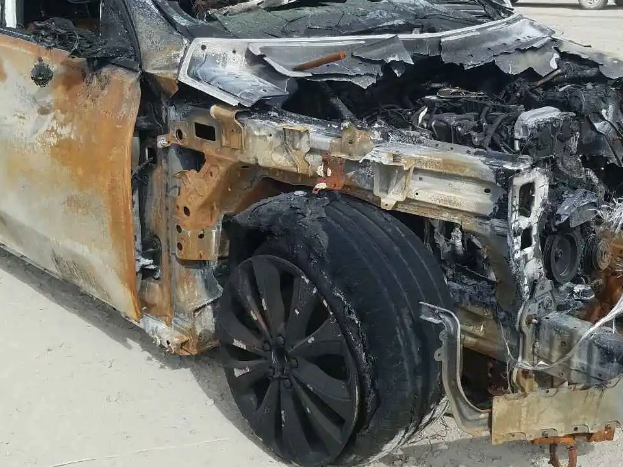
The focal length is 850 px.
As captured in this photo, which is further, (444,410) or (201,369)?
(201,369)

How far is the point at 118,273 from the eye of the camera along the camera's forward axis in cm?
328

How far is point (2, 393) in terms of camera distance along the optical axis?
352 cm

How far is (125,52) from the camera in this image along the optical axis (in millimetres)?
3156

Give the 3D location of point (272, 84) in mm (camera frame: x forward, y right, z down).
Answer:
(2968, -137, -526)

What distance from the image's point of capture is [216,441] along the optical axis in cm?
316

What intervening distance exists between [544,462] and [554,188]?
0.97m

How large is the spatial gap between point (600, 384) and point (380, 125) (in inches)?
47.2

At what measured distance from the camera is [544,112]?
3.14 meters

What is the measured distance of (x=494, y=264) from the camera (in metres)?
2.46

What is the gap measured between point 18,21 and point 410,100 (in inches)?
71.6

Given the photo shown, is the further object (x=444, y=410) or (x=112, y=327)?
(x=112, y=327)

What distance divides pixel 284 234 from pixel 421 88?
4.19 feet

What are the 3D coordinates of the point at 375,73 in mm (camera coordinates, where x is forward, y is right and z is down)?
(3148, 238, -601)

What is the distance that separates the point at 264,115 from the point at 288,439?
3.62 ft

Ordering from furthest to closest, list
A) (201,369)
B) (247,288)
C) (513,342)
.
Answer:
1. (201,369)
2. (247,288)
3. (513,342)

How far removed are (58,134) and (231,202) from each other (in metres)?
0.82

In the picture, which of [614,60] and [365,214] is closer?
[365,214]

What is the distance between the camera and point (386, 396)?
2571 millimetres

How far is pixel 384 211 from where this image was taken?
2.80 m

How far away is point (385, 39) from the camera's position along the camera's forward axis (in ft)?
10.9

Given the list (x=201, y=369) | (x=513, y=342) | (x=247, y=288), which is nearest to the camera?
(x=513, y=342)

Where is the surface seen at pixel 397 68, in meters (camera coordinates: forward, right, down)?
(3.29, 0.34, -0.65)
